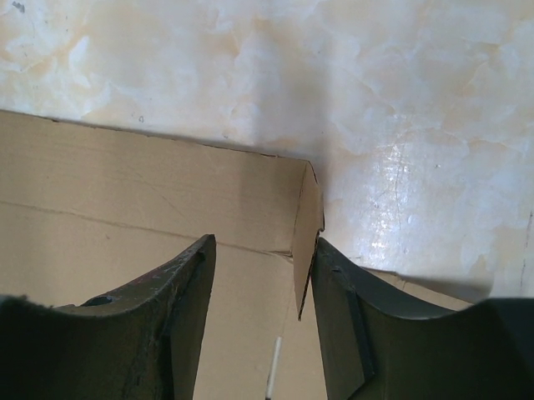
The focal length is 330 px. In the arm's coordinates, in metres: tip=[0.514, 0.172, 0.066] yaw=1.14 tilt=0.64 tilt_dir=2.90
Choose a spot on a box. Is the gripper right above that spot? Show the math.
Box: at (101, 204)
Going straight down, the gripper lands at: (270, 218)
Error right in the picture ≈ -0.107 m
Error up in the picture ≈ 0.004 m
Picture right, in the arm's axes = (cos(yaw), sin(yaw)) = (cos(1.14), sin(1.14)) = (0.418, 0.909)
Picture up, in the arm's axes = (-sin(yaw), cos(yaw)) = (-0.909, 0.418)
Move = error right × picture right + error up × picture up = -0.107 × (0.418, 0.909) + 0.004 × (-0.909, 0.418) = (-0.048, -0.096) m
New position = tip + move = (0.514, 0.172) + (-0.048, -0.096) = (0.466, 0.076) m
Length of the move = √((-0.048)² + (-0.096)²) = 0.107 m
Lined up (within 0.02 m)? 0.107 ≥ 0.02, so no
